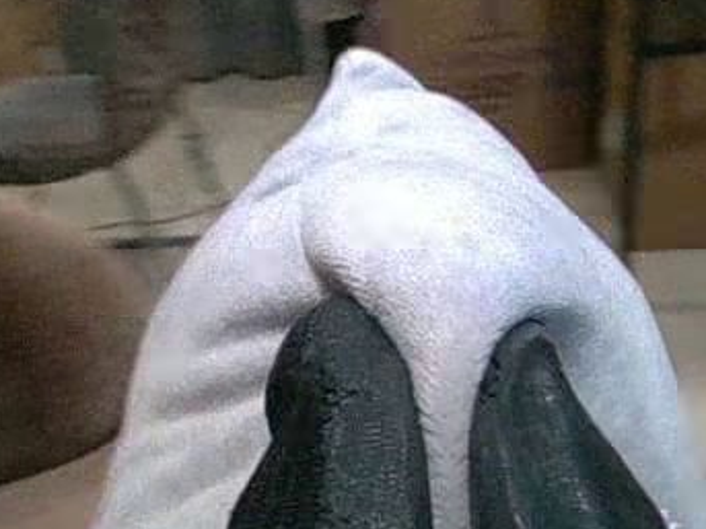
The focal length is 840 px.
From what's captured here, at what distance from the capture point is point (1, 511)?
2.448ft

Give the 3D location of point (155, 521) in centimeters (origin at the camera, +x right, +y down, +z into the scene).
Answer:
(-2.7, 3.5, 11.4)

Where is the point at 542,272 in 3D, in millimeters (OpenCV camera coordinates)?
(20, 1, 88)

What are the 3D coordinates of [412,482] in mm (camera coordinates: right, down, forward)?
(5, 17, 66)

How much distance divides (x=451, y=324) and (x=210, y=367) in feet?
0.168

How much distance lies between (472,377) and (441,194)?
0.027 metres

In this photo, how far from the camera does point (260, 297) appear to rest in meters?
0.112

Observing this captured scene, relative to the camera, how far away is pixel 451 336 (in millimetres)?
79

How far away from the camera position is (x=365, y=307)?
85 millimetres

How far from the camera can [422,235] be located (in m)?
0.087

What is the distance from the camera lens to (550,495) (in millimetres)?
65

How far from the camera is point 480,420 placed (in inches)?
2.87

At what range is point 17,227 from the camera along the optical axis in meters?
0.764

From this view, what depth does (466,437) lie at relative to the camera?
0.075 m

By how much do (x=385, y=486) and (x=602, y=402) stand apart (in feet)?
0.148
